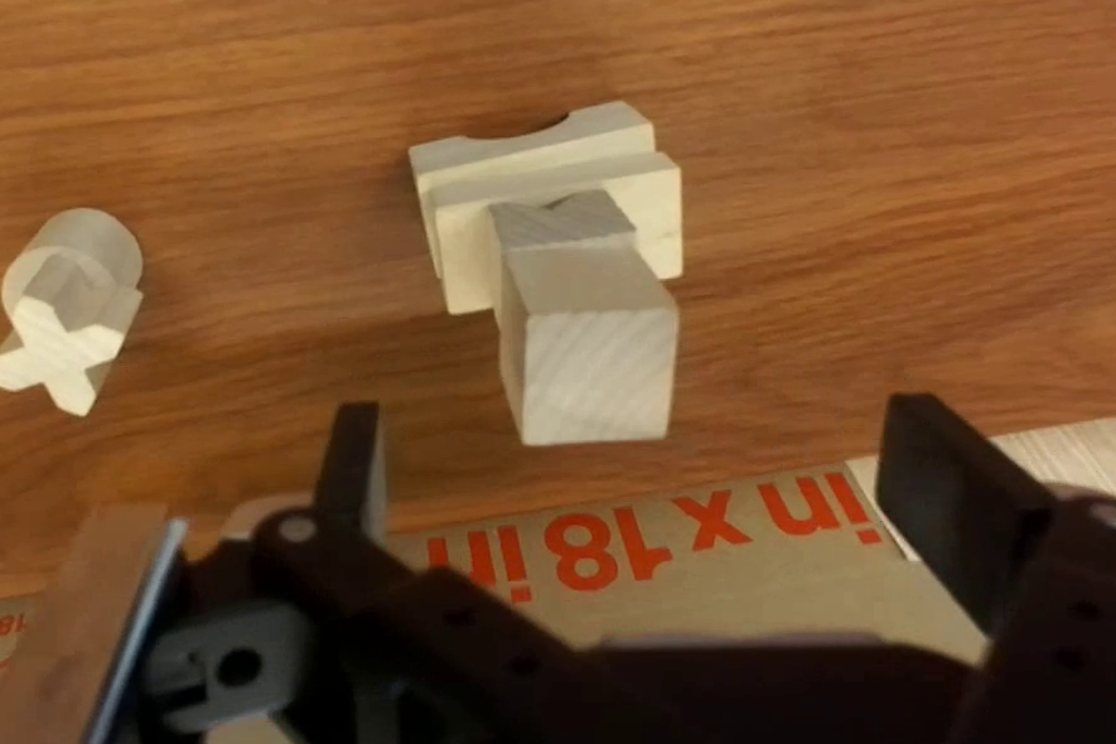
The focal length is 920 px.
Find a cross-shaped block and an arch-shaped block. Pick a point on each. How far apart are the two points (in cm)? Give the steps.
Cross-shaped block: at (52, 348), depth ≈ 20.8 cm
Arch-shaped block: at (544, 155), depth ≈ 22.7 cm
Difference in the image plane ≈ 12.2 cm
Depth difference = 22.7 − 20.8 = 1.9 cm
Distance = √(difference in the image plane² + depth difference²) = √(12.2² + 1.9²) = 12.3 cm
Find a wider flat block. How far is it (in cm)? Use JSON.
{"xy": [465, 260], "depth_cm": 22.1}
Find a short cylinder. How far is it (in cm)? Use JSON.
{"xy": [96, 241], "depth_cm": 23.8}
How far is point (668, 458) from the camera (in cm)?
30.7
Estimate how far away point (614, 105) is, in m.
0.25
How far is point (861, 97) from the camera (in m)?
0.26
